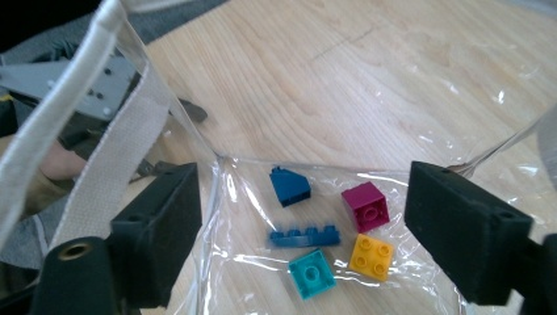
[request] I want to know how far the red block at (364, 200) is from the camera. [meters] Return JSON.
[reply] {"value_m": 0.257}
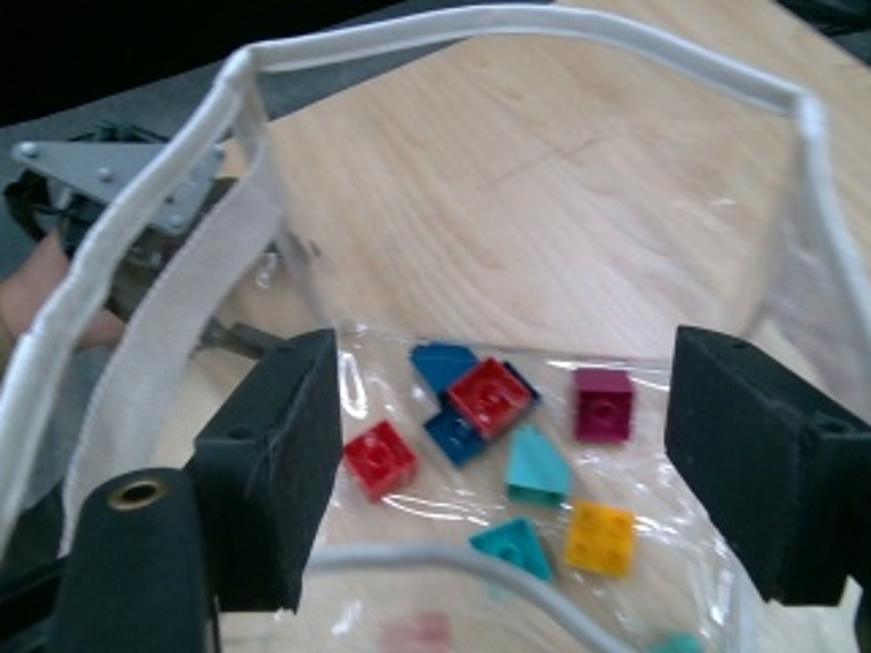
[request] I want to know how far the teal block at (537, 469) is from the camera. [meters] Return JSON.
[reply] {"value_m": 0.299}
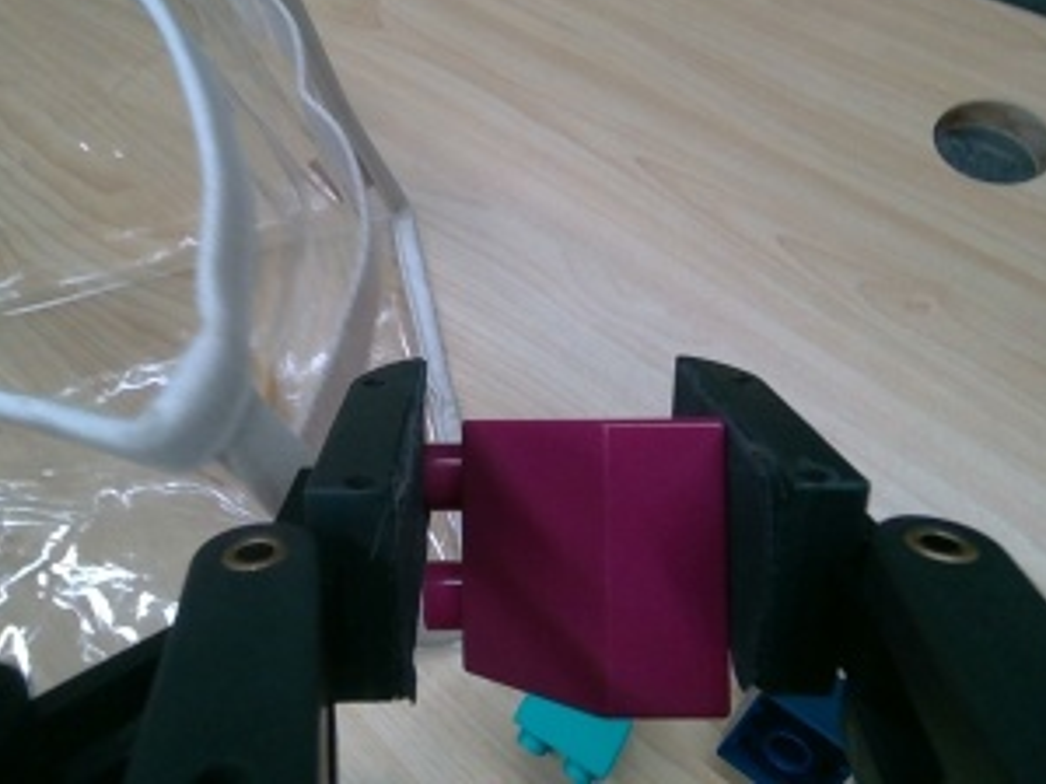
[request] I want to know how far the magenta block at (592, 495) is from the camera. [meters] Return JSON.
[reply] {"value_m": 0.085}
